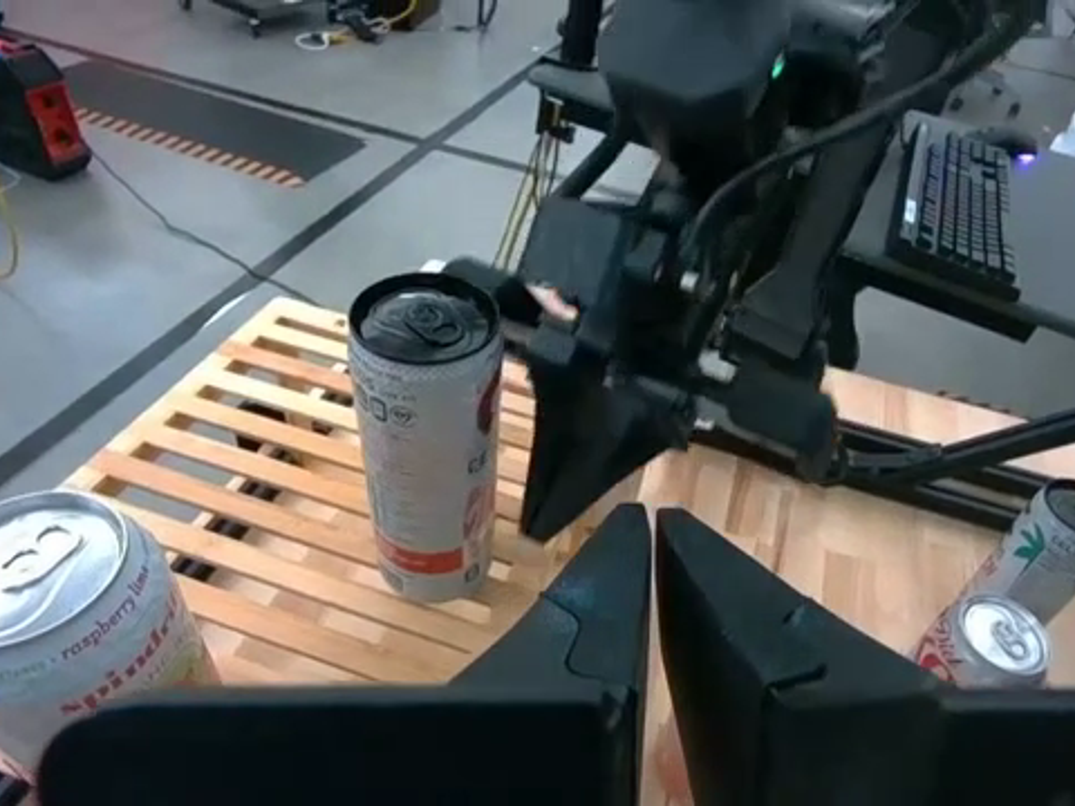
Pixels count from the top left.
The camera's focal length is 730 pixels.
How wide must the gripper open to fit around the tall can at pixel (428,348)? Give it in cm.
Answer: 5.1 cm
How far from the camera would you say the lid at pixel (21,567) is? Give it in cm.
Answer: 20.6 cm
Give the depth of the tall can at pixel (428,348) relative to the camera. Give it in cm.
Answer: 25.3 cm
